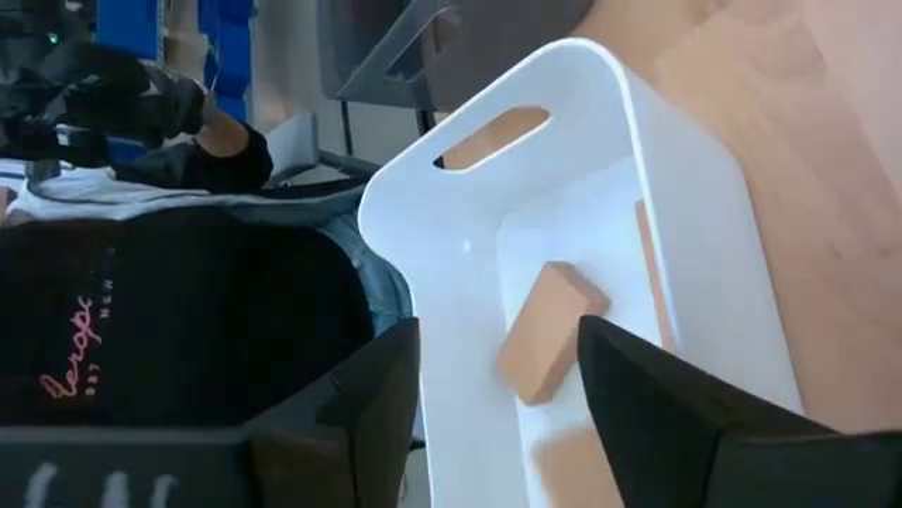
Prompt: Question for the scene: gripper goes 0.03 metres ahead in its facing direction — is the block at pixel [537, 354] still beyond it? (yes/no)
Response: yes

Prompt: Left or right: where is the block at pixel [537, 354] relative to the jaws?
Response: right

